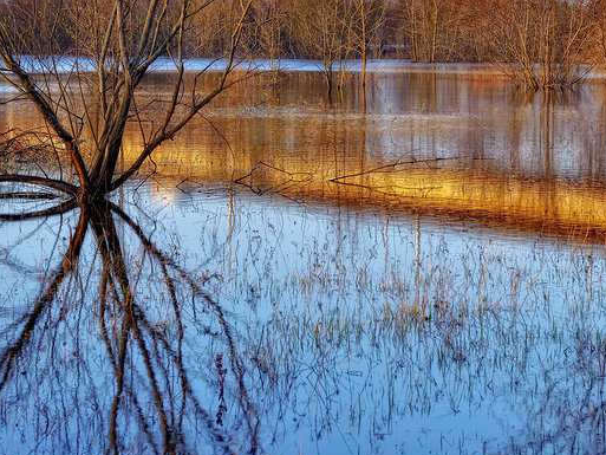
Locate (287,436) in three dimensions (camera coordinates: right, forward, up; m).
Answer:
(-0.08, 5.54, -1.11)

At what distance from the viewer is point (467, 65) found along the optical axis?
2381 inches

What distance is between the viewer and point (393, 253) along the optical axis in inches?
403

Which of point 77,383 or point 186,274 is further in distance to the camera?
point 186,274

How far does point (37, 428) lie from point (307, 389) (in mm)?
1588

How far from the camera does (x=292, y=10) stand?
3759 cm

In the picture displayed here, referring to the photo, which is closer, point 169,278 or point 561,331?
point 561,331

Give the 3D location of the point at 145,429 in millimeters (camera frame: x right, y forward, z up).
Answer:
(-837, 5614, -1077)

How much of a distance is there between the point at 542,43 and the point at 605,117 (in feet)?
35.0

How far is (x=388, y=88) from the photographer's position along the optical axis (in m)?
40.2

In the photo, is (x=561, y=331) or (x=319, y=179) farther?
(x=319, y=179)

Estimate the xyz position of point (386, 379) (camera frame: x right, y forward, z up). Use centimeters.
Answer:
(53, 646, -95)

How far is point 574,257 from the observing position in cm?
998

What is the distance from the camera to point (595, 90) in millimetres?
39008

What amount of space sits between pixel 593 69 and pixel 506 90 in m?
10.7

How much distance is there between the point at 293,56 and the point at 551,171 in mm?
53671

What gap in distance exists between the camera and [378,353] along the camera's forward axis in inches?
275

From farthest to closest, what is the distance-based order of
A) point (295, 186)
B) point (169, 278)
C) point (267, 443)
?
point (295, 186) > point (169, 278) > point (267, 443)

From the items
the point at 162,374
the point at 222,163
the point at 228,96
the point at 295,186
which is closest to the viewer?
the point at 162,374

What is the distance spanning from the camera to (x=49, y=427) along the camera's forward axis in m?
5.66

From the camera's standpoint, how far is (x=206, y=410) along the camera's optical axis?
5.90m

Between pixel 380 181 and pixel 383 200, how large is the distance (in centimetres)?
170

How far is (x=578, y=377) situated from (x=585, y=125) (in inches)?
733
